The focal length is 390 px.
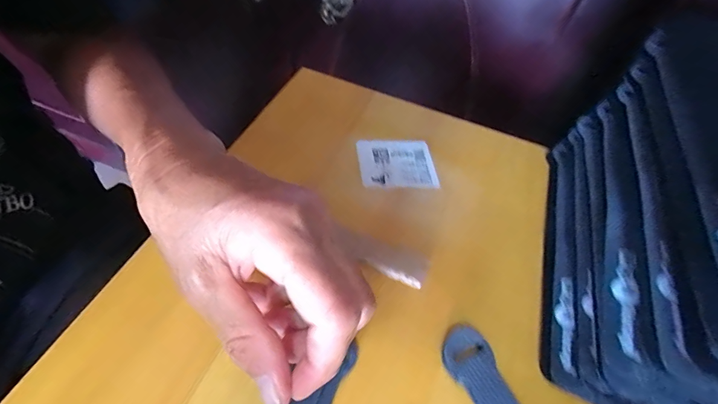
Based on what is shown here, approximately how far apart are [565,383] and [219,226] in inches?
7.35

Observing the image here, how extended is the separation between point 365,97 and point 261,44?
245 mm

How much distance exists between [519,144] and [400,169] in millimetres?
115

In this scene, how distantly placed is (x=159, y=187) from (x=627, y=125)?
0.887 feet

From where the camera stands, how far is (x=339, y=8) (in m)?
0.43

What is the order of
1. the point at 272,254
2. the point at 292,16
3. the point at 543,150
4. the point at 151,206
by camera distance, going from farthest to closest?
the point at 292,16 → the point at 543,150 → the point at 151,206 → the point at 272,254

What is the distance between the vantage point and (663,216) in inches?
7.36

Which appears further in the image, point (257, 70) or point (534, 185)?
point (257, 70)

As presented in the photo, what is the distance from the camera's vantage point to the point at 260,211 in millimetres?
150

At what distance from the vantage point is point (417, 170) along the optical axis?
0.31m

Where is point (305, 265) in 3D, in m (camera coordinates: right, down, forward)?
(-0.019, 0.023, 0.146)

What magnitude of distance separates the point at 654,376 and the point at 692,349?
0.065ft

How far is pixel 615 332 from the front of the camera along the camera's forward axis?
18.2 centimetres

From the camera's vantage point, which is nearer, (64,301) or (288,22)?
(64,301)

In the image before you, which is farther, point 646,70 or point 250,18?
point 250,18

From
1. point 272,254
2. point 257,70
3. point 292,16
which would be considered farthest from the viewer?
point 257,70

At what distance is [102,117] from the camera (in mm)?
256

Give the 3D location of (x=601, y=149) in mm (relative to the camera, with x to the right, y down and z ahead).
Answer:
(164, -36, 263)

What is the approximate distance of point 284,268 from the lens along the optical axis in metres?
0.15

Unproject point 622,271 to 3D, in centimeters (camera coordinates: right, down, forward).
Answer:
(13.3, 3.5, 19.8)

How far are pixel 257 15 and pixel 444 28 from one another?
24.7 centimetres

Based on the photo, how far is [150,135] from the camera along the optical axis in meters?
0.19

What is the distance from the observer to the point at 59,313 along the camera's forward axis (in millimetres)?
295
